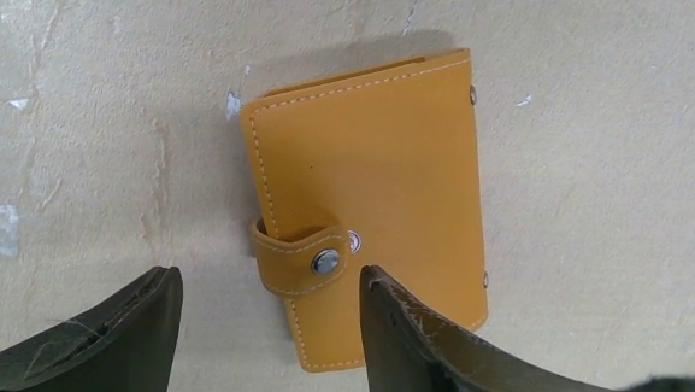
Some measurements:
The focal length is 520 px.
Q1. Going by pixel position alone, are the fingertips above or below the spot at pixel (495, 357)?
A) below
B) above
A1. B

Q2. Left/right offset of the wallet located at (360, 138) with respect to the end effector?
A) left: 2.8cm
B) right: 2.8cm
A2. B

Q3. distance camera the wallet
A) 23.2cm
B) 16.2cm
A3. B

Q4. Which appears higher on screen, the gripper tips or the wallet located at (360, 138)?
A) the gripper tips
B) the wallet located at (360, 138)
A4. B

